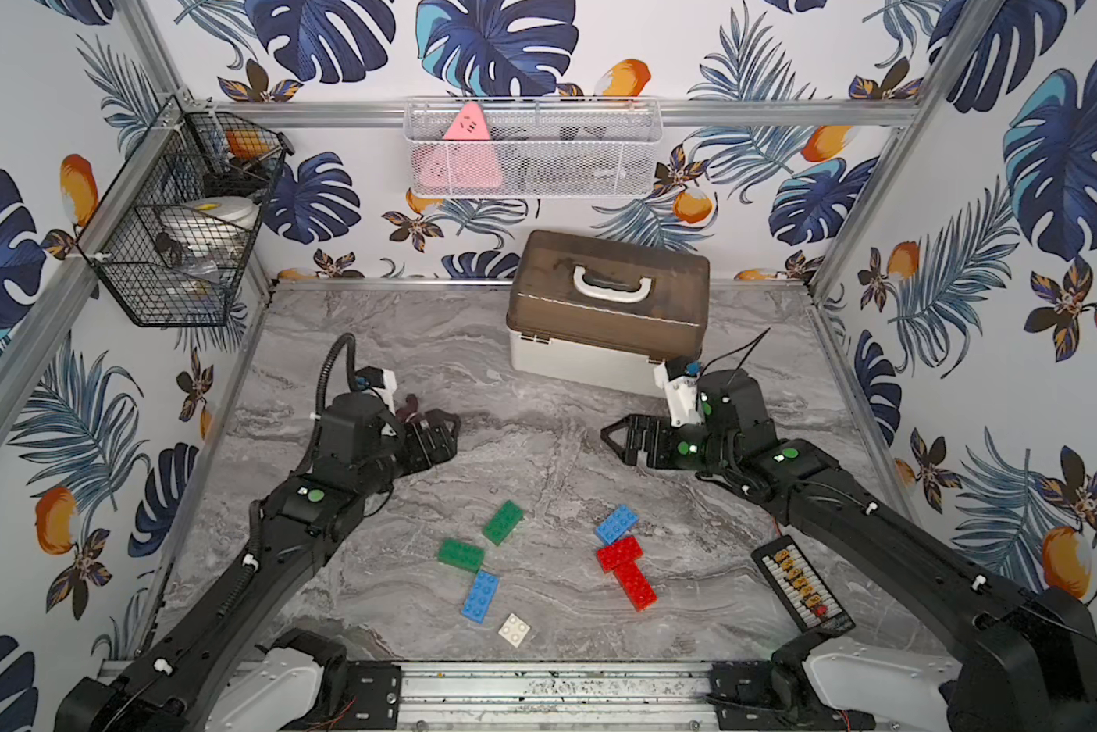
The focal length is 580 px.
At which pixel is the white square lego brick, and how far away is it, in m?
(514, 630), 0.801 m
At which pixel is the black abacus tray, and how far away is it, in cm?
(787, 567), 85.0 cm
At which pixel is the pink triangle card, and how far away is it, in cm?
(458, 161), 89.0 cm
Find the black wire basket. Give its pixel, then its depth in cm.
(173, 242), 83.8 cm
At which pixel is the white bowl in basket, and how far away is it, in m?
(242, 210), 0.851 m
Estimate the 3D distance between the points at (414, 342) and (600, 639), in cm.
61.8
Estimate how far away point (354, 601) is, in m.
0.84
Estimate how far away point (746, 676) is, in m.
0.77
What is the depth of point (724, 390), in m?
0.64
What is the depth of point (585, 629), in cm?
81.6
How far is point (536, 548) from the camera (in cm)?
89.0
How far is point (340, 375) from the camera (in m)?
1.10
